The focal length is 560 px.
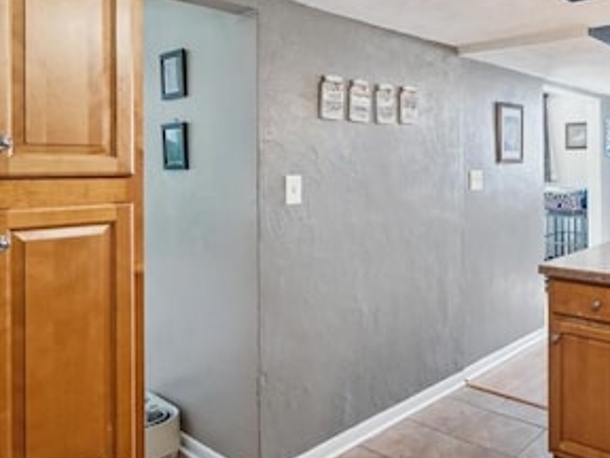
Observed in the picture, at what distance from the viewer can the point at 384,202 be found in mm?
2832

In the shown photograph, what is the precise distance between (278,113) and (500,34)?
4.42 ft

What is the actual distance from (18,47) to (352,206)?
1.66m

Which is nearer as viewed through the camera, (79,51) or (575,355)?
(79,51)

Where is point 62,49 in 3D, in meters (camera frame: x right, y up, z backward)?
(-0.48, 0.38, -1.31)

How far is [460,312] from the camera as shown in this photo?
3292 millimetres

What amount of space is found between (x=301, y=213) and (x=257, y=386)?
0.73m

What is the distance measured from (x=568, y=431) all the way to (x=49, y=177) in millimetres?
2020

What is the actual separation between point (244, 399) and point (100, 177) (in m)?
1.42

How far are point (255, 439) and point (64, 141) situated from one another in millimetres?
1588

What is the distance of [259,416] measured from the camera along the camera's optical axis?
8.11ft

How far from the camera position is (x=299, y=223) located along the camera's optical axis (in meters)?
2.51

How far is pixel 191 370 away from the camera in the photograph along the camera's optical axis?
9.39 feet

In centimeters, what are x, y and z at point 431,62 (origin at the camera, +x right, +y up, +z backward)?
(71, 93, -299)

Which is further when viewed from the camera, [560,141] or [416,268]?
[560,141]

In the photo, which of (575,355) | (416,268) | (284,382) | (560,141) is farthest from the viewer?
(560,141)

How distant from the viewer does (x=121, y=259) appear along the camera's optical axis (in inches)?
55.9

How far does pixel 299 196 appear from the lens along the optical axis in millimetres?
2502

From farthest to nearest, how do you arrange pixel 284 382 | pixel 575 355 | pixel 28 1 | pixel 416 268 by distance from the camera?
pixel 416 268
pixel 284 382
pixel 575 355
pixel 28 1

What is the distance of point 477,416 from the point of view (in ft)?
9.56

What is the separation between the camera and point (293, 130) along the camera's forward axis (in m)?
2.45

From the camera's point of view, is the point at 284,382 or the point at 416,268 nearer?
the point at 284,382

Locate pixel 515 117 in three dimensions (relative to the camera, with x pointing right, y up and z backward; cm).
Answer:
(145, 77, -357)
